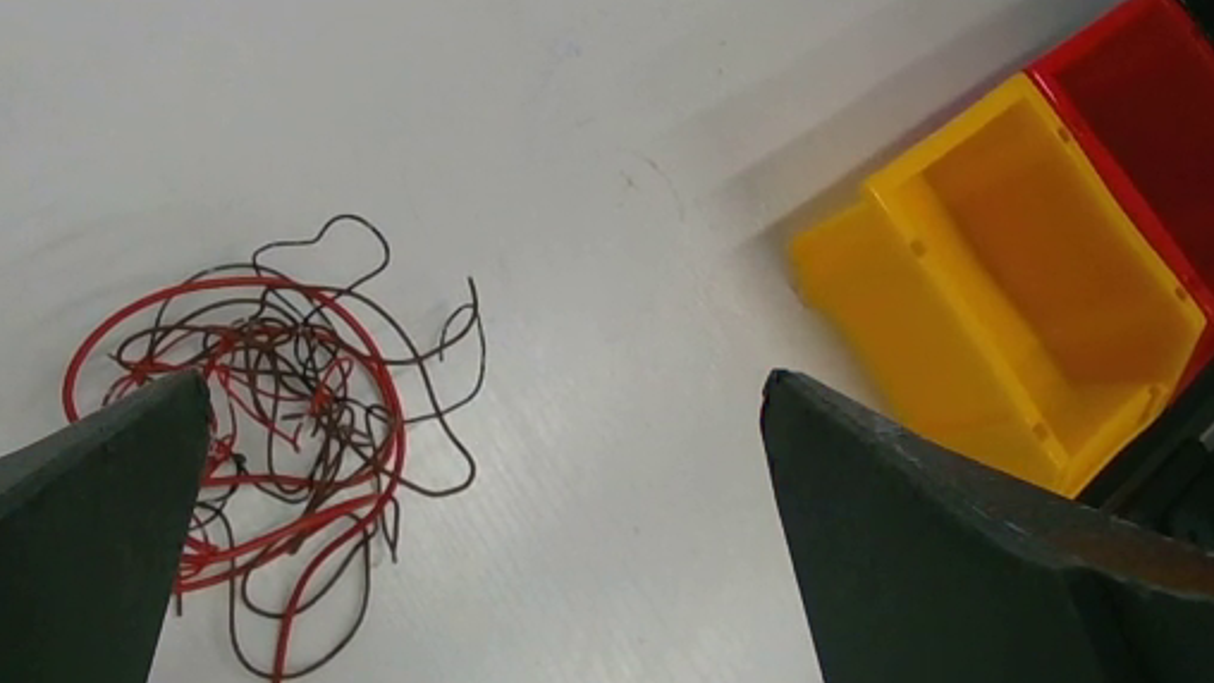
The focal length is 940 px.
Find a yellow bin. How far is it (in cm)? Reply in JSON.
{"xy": [1021, 328], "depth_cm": 48.4}
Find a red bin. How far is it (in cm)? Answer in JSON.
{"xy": [1153, 108], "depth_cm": 49.9}
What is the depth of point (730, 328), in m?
0.44
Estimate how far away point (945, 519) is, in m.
0.09
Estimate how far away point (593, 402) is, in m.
0.41
